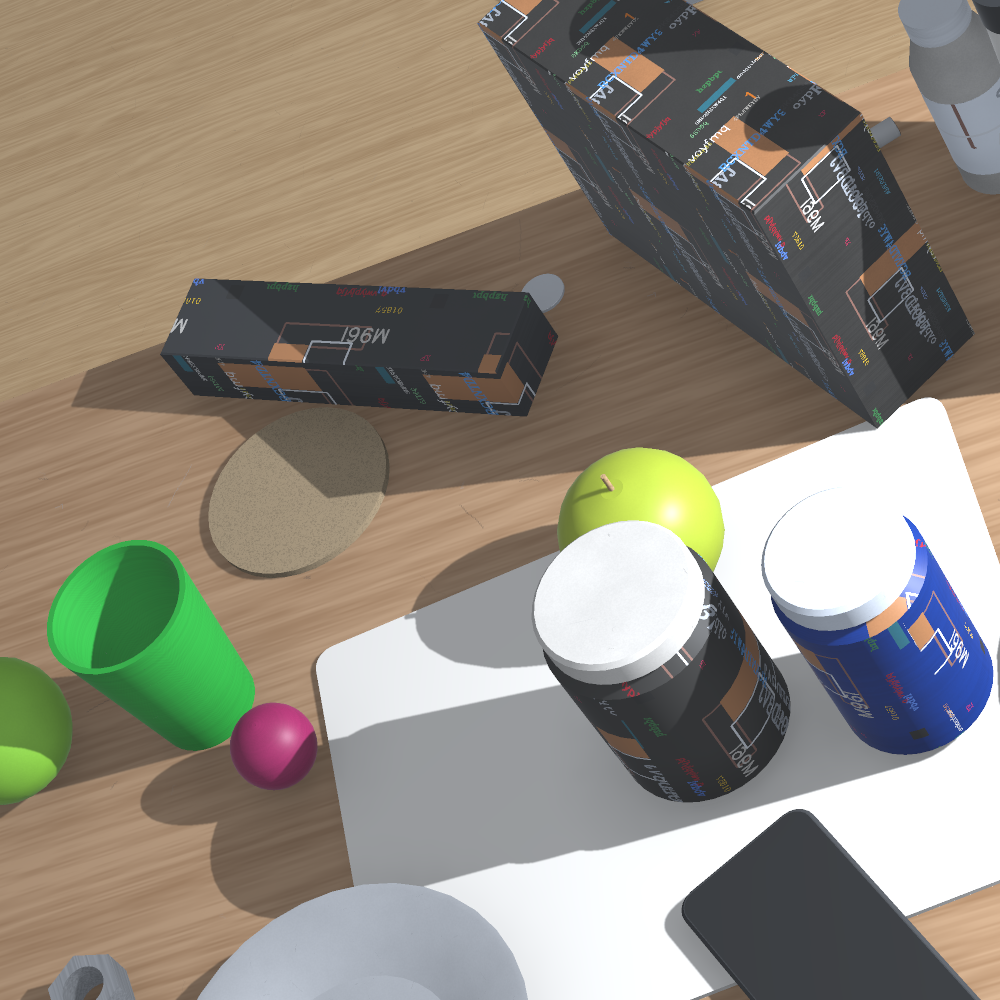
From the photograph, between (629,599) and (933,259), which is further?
(933,259)

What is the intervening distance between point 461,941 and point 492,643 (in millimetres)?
160

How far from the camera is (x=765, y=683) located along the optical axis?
142.6 cm

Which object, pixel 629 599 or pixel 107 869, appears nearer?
pixel 629 599

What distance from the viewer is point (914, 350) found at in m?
1.509

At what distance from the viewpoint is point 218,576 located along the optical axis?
1.641 meters

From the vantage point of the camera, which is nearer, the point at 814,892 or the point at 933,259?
the point at 814,892

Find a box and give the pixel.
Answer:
[739,187]

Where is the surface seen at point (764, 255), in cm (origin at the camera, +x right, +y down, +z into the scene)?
(11.3, -10.4, 144.3)

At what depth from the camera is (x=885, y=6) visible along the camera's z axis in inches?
104.55

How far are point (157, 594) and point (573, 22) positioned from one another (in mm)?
327

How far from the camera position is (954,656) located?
54.32 inches

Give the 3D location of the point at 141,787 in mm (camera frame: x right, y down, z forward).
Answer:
(-168, 135, 1587)

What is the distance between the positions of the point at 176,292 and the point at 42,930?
1299 mm

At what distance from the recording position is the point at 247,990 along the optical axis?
58.14 inches

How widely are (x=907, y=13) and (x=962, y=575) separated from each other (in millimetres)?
253

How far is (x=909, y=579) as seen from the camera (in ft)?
4.413

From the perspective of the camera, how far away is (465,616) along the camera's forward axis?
156.0 centimetres
